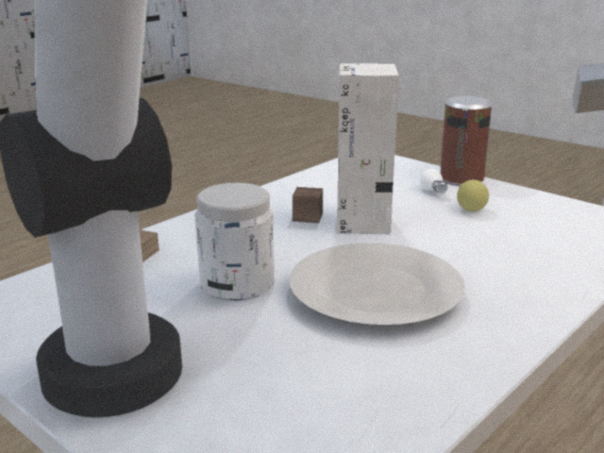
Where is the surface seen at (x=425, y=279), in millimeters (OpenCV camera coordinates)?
(133, 58, 775)

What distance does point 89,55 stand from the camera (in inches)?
17.77

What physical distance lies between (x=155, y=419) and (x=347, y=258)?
32.1cm

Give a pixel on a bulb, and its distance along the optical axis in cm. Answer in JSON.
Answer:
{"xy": [432, 181], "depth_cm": 101.7}

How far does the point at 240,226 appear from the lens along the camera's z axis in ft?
2.323

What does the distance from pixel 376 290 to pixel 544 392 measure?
992mm

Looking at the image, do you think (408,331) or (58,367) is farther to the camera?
(408,331)

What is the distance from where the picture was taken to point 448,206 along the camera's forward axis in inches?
38.90

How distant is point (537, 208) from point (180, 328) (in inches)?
21.21

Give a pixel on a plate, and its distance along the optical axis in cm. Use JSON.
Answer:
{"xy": [377, 283], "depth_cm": 77.2}

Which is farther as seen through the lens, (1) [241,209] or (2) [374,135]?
(2) [374,135]

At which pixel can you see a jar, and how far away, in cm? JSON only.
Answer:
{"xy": [235, 241], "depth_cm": 71.3}

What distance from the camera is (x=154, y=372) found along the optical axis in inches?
22.70

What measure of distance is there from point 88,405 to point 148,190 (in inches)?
7.01

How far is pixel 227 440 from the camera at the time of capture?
54.8cm

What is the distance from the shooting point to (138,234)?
56.9cm

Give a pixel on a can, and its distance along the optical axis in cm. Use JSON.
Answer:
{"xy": [465, 139], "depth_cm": 102.7}

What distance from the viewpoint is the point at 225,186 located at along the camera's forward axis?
2.490 ft

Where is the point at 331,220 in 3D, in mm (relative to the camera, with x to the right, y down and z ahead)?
(39, -8, 943)

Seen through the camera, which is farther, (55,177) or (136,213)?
(136,213)

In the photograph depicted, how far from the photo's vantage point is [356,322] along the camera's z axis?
679mm
